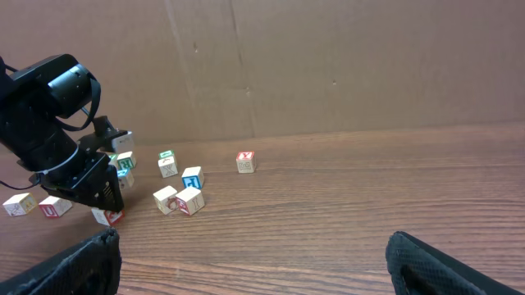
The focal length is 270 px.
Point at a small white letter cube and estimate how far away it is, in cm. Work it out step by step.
Location: (165, 196)
Edge pixels: (162, 189), (173, 210)
Span in pixels = sqrt((173 - 162)^2 + (210 - 189)^2) = 24 px
True span ≈ 3.7 cm
Distance = focal length * true span / span in pixels = 270 * 3.7 / 24 = 41.6 cm
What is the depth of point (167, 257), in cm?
34.6
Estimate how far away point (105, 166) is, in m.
0.392
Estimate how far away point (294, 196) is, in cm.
42.2
